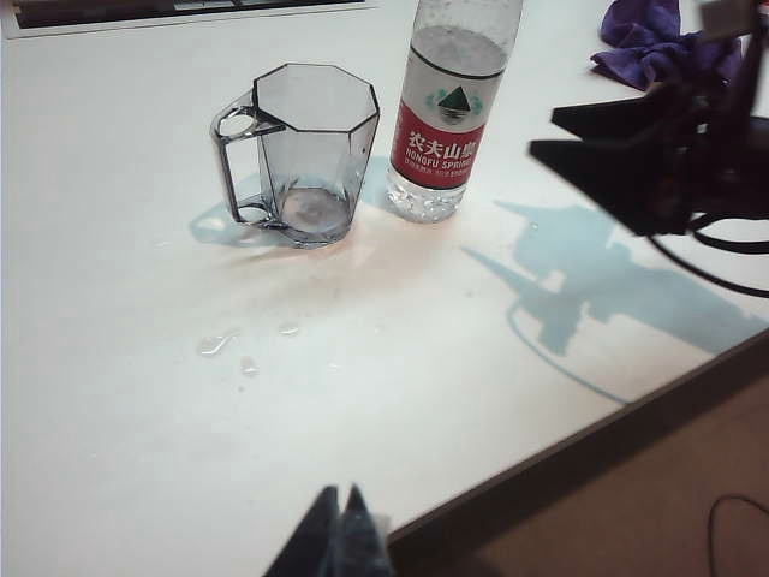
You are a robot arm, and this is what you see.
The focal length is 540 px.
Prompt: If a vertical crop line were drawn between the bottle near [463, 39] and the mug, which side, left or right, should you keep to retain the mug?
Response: Left

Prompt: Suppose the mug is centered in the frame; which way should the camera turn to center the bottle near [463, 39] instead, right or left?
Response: Right

